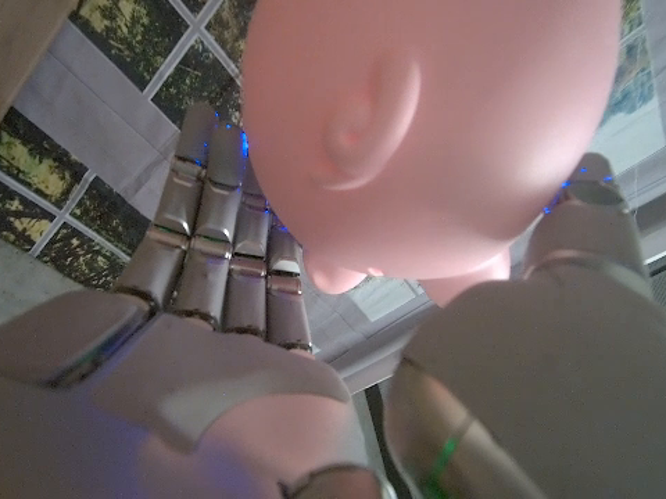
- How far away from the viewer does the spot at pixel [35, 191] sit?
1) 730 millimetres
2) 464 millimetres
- 2)
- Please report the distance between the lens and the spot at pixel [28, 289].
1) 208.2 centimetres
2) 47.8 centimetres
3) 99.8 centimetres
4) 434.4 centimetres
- 2)
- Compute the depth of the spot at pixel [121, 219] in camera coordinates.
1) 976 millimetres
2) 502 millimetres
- 2)
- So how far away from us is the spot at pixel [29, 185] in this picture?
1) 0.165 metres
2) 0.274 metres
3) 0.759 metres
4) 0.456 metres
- 4)
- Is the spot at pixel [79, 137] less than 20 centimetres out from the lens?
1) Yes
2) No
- 2)
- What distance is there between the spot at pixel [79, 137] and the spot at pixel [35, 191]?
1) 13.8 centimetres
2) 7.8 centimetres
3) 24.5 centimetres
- 1)
